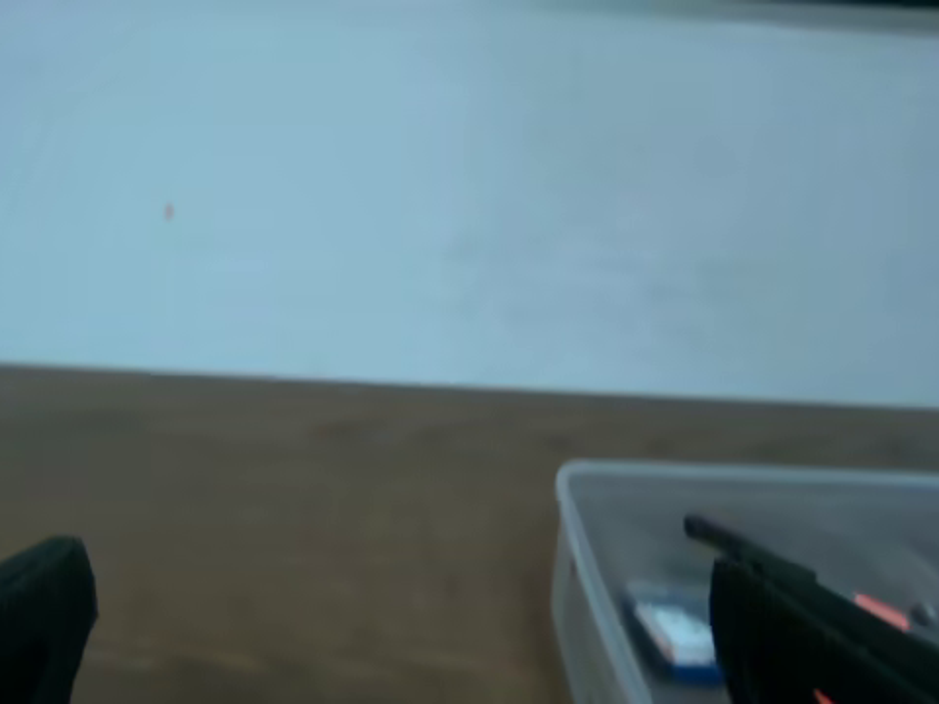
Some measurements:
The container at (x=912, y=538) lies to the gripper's right.
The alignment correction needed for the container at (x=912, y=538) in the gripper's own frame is 316 millimetres right and 205 millimetres down.
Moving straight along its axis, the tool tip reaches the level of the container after 231 millimetres.
